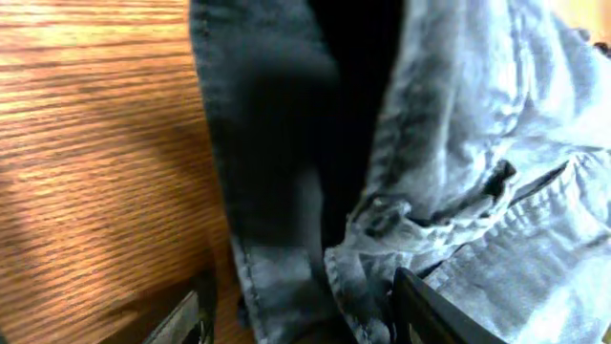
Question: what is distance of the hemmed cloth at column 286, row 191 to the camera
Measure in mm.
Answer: approx. 105 mm

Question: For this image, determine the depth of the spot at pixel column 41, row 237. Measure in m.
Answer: approx. 0.072 m

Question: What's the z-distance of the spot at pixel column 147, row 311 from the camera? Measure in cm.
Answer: approx. 8.8 cm

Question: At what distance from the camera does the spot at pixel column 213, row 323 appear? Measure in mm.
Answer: approx. 96 mm

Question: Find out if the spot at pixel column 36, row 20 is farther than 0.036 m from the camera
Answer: yes

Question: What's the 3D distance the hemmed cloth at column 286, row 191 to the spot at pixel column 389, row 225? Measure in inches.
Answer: approx. 1.4 in

